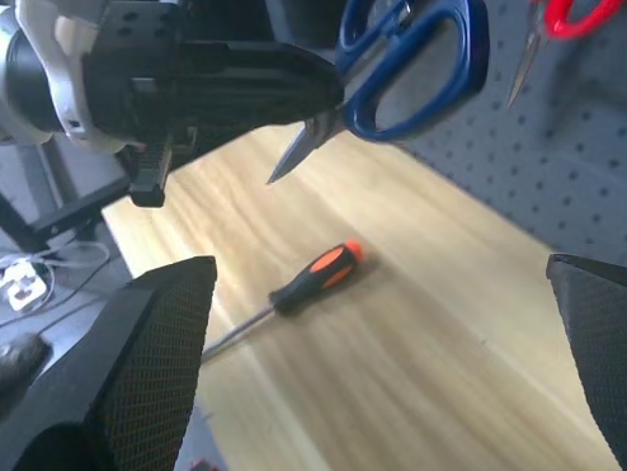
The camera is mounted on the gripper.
I'd like to know the distance between the point at (488, 391) and the point at (132, 226). (Unit: centimeters) Answer in JSON.
Answer:
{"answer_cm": 37.3}
Need the closer of the point at (136, 36) and the point at (578, 146) to the camera. Answer in JSON.
Answer:
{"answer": "point at (136, 36)"}
How far does the point at (488, 391) lie from the point of view of this shot? (Unit: centimeters) Answer in JSON.
Answer:
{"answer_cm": 32.7}
